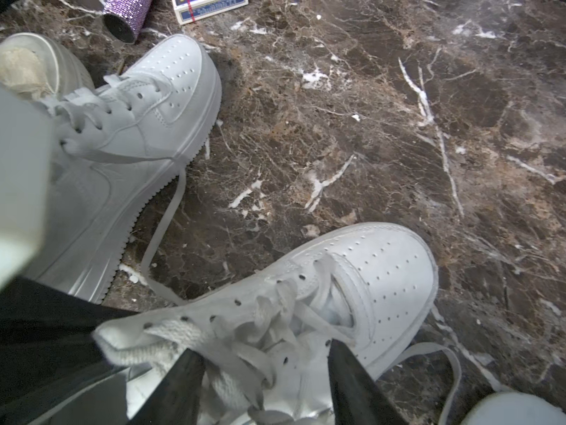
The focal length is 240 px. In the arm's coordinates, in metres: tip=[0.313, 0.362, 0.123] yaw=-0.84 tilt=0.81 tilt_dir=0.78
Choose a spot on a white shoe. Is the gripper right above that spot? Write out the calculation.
White shoe: pixel (28, 64)
Going straight down, the gripper lands at: (265, 350)
Gap right in the picture ~ -0.224 m
Gap up in the picture ~ 0.216 m
Picture right, in the arm's axes = (cos(yaw), sin(yaw)) = (cos(-0.84), sin(-0.84)) = (0.667, -0.745)
Picture up, in the arm's axes = (-sin(yaw), cos(yaw)) = (0.745, 0.667)
Move = gap right * picture right + gap up * picture up = -0.224 * (0.667, -0.745) + 0.216 * (0.745, 0.667) = (0.012, 0.311) m
New position = tip + move = (0.313, 0.362) + (0.012, 0.311) = (0.325, 0.673) m
Length of the move = sqrt(0.012**2 + 0.311**2) = 0.311 m
Lined up (within 0.02 m)? 0.311 >= 0.02, so no
